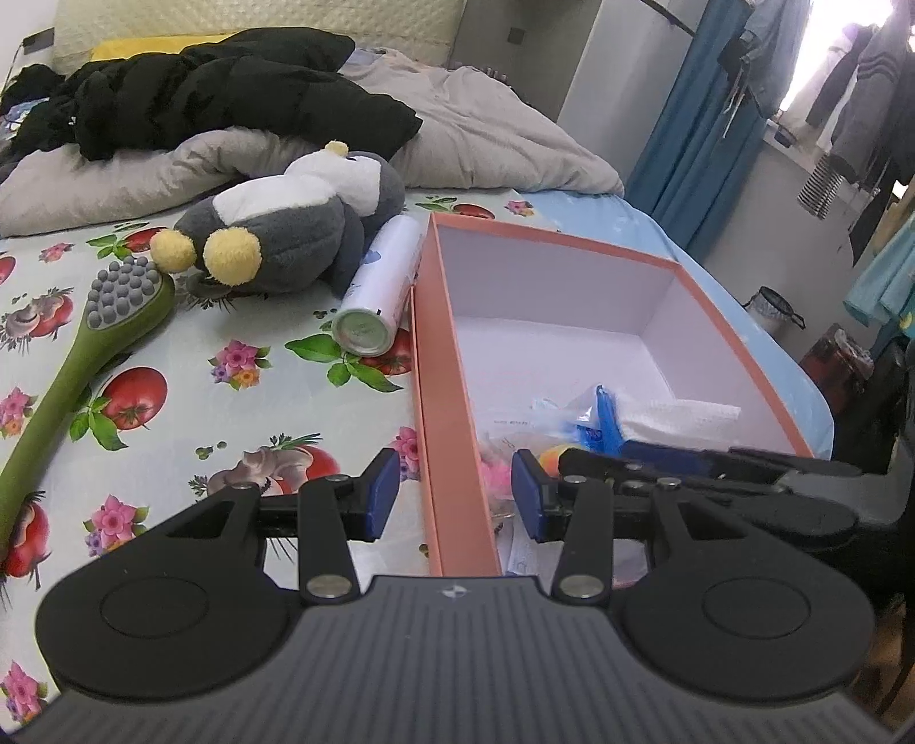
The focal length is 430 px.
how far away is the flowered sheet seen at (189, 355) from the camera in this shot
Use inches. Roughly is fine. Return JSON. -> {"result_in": 13}
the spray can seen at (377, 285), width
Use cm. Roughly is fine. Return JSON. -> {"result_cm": 5}
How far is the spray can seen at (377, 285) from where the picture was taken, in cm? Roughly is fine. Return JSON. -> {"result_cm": 39}
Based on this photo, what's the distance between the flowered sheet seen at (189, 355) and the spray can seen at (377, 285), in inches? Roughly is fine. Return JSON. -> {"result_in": 7}
